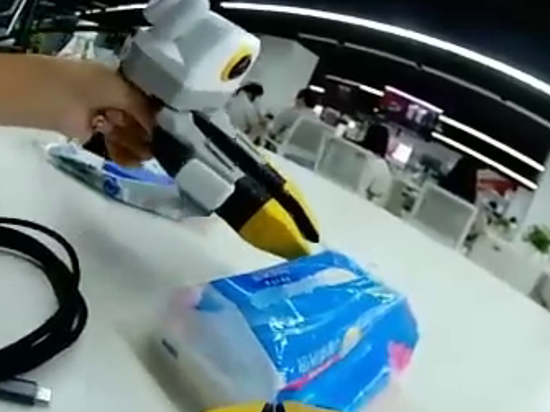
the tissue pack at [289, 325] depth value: 0.142 meters
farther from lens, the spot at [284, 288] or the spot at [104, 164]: the spot at [104, 164]
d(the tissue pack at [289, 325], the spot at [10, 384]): 0.124 meters
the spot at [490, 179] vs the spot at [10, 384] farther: the spot at [490, 179]
